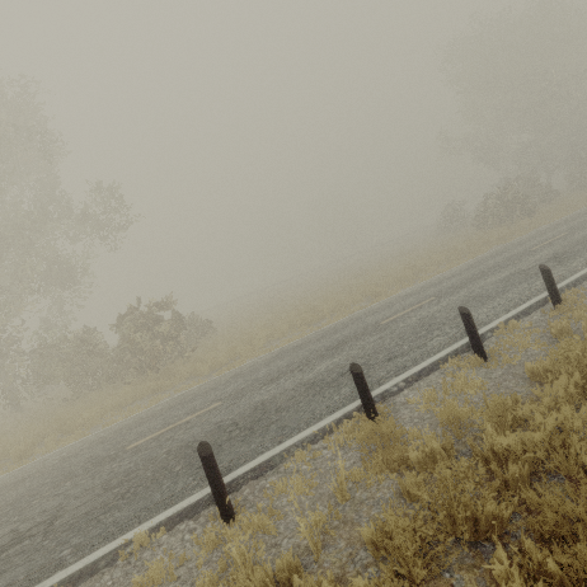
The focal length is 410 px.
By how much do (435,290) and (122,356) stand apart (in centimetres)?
1377

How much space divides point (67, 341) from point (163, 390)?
611 centimetres

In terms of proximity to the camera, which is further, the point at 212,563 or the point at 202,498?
the point at 202,498

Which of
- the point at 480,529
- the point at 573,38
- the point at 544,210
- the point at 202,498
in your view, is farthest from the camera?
the point at 573,38

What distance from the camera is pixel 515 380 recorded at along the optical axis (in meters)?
6.61

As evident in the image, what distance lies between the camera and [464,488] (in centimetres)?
408

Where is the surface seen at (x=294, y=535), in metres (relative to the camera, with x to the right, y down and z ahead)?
(0.00, 2.74, 4.93)

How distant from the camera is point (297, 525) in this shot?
16.7 feet

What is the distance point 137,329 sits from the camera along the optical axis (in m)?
17.4

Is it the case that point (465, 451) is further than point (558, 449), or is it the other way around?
point (465, 451)

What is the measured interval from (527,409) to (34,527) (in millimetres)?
7708

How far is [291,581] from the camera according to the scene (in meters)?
4.22

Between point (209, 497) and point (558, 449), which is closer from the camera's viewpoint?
point (558, 449)

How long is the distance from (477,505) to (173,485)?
4736mm

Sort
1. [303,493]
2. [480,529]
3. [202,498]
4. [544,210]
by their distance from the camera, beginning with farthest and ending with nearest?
[544,210], [202,498], [303,493], [480,529]

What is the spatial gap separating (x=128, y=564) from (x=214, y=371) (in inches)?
402

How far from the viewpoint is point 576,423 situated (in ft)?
13.8

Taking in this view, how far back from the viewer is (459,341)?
28.7 feet

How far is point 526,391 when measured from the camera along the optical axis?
615 centimetres

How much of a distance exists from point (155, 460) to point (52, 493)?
216 cm

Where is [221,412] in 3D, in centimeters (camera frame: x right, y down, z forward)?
(-162, 262, 940)

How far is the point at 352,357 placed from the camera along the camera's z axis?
32.7ft
